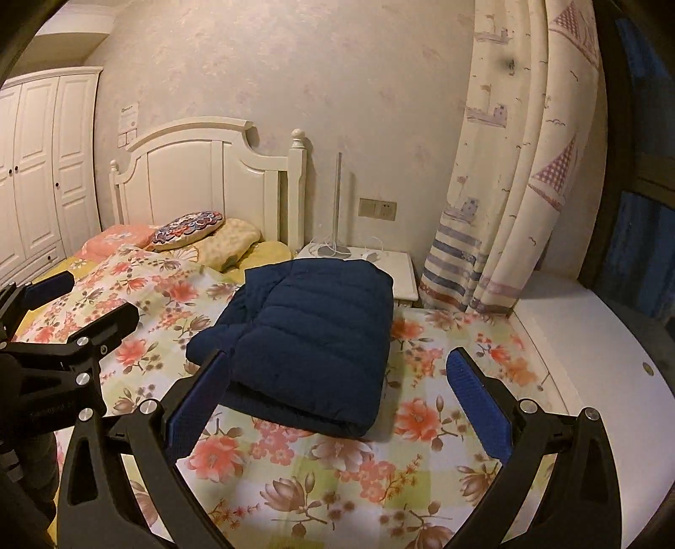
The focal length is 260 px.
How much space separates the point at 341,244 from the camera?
1.304 metres

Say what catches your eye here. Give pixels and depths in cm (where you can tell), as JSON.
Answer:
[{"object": "white window ledge", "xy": [591, 359]}, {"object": "floral bedspread", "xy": [321, 473], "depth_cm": 25.8}, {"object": "white wardrobe", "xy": [38, 169]}, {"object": "navy quilted jacket", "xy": [314, 342], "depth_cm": 35.1}]

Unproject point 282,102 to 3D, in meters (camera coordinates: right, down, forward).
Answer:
(-0.273, -0.844, 1.024)

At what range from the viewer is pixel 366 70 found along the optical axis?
895 mm

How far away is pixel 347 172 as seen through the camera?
1.146 metres

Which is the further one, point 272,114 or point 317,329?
point 272,114

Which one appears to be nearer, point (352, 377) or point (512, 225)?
point (352, 377)

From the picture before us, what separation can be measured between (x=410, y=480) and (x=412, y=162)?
45.56 inches

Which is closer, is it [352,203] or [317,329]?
[317,329]

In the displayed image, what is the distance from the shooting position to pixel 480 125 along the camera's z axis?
67.2cm

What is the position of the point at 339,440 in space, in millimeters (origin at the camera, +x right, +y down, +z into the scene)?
(0, 219, 304)

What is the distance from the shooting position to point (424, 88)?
888 millimetres

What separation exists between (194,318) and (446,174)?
1.132m

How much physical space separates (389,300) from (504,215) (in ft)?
1.056

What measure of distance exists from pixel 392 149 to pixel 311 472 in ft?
3.867

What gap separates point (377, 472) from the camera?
0.855 ft

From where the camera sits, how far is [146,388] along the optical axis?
0.323m

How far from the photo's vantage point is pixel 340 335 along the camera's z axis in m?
0.373
